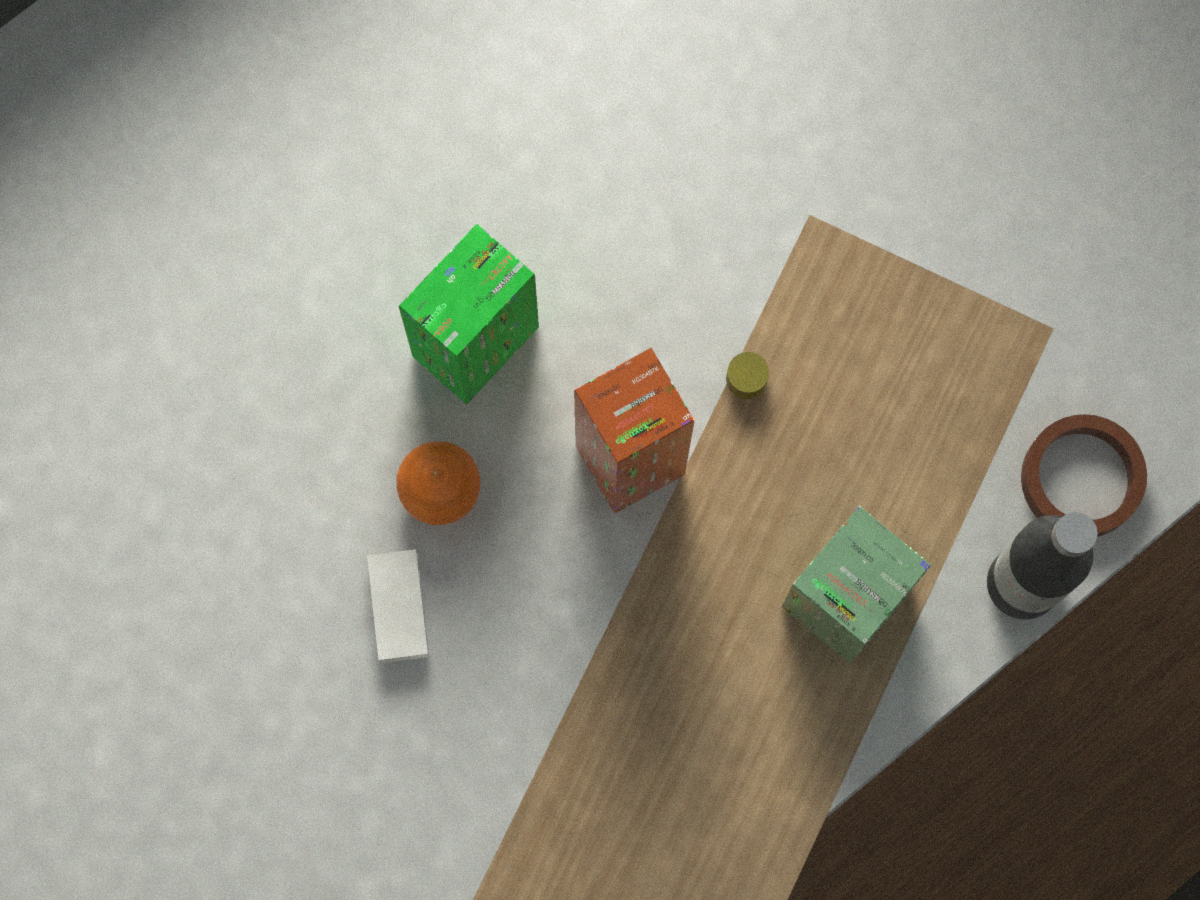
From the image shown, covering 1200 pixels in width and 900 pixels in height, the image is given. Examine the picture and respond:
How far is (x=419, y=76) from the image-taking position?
2.169 metres

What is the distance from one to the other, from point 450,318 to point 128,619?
373 mm

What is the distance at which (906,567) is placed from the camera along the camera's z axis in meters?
1.967

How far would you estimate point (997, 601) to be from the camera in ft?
6.764

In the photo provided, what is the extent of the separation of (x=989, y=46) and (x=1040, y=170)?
0.116 metres

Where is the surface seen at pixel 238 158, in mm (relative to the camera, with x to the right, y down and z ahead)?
(-302, -244, 2154)

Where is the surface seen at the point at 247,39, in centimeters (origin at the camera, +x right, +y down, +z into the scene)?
(-29.8, -34.7, 217.6)

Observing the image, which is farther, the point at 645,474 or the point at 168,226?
the point at 168,226

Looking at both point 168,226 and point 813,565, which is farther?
point 168,226

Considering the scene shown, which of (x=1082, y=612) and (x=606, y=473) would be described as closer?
(x=606, y=473)

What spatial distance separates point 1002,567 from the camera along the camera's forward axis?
78.79 inches

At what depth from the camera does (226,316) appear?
6.973ft

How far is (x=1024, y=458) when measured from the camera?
2.099 meters

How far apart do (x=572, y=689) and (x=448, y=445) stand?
0.719 ft

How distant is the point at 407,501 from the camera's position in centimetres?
204.6

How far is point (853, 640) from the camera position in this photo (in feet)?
6.470

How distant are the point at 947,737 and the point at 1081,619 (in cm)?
21.2

